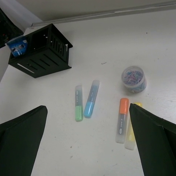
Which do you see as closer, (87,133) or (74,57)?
(87,133)

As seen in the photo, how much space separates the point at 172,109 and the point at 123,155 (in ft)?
0.54

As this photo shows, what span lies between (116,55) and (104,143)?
11.00 inches

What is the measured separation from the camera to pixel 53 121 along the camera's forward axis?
496 millimetres

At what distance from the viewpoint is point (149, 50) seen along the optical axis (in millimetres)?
429

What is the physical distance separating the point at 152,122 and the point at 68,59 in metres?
0.51

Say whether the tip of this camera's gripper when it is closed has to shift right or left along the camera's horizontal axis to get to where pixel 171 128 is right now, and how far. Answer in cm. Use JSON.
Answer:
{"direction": "right", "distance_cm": 4.7}

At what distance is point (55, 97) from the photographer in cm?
53.3

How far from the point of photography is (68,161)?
418mm

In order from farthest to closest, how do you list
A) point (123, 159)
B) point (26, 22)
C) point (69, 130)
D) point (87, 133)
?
point (26, 22) → point (69, 130) → point (87, 133) → point (123, 159)

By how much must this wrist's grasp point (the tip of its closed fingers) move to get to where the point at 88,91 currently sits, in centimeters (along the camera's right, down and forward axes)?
(0.3, -0.8, 32.5)

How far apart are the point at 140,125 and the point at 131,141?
0.27 meters

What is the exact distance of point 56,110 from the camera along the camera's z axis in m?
0.51

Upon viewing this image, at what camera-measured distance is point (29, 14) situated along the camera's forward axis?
84.4cm

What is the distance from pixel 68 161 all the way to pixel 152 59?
0.38 metres

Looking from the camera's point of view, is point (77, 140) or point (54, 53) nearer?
point (77, 140)

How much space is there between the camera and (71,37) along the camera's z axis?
62.0cm

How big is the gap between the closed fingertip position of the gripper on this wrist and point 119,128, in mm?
256

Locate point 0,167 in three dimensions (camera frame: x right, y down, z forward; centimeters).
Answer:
(-4.6, 4.2, 7.7)

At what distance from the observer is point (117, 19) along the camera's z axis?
1.757ft

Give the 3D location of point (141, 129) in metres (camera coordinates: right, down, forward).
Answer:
(0.042, 0.032, 0.111)

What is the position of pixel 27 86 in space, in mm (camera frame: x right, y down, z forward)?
(-261, -7, 634)

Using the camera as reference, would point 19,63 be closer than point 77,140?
No

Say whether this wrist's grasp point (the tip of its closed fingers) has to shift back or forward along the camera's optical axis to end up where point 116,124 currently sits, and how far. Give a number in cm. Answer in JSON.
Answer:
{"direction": "forward", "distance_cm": 24.4}

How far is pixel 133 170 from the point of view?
13.12 inches

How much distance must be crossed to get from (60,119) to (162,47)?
38.9cm

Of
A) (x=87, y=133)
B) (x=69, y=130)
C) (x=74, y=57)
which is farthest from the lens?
(x=74, y=57)
